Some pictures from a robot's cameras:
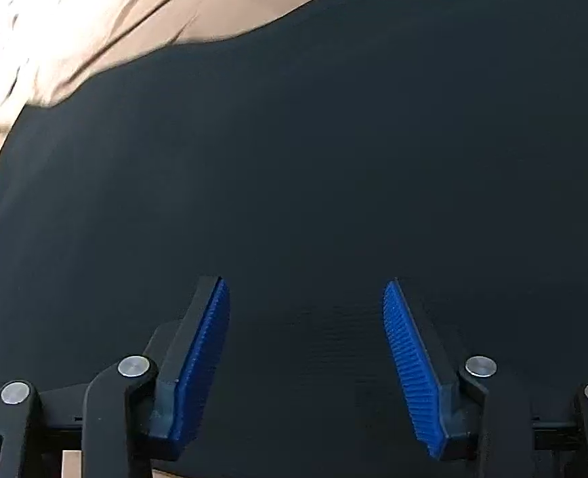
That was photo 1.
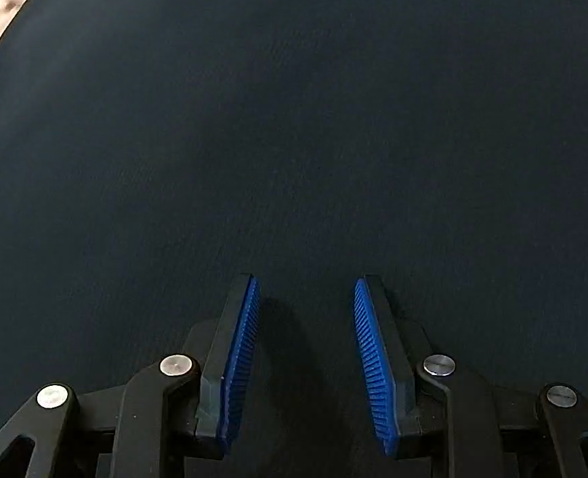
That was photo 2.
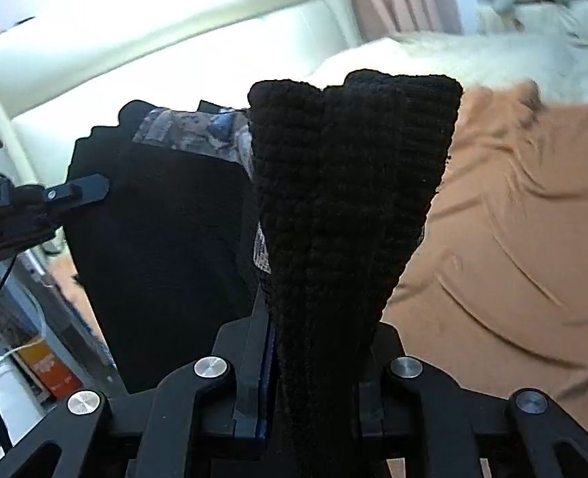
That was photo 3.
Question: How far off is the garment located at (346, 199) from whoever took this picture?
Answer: 6.9 cm.

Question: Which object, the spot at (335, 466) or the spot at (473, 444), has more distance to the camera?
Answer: The spot at (335, 466).

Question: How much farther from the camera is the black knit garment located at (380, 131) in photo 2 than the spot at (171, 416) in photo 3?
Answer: 6.9 cm.

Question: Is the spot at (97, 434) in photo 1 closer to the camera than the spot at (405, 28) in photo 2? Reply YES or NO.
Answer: YES.

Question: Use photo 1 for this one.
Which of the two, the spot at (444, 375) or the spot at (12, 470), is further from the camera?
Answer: The spot at (444, 375).

